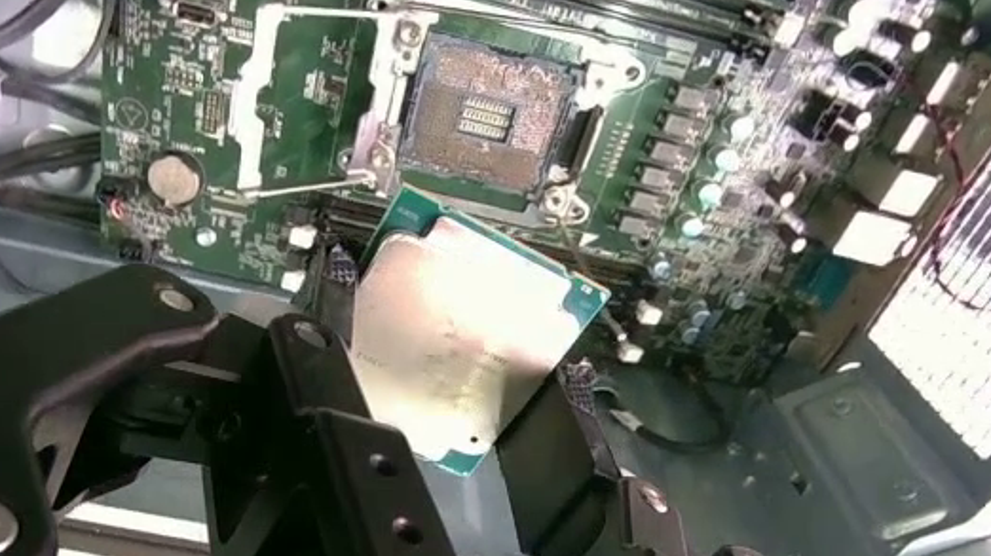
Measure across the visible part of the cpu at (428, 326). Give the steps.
Real size ≈ 4.3 cm
Edge pixels: (355, 287), (537, 386)
Size in pixels = √((537 - 355)² + (386 - 287)²) = 207 px
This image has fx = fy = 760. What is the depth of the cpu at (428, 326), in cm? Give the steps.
Depth = focal length · real size / size in pixels = 760 · 4.3 / 207 = 15.8 cm
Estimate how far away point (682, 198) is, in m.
0.300
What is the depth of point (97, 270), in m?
0.311
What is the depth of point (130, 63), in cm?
27.5
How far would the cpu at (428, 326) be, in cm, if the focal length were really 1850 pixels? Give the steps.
Depth = focal length · real size / size in pixels = 1850 · 4.3 / 207 = 38.4 cm
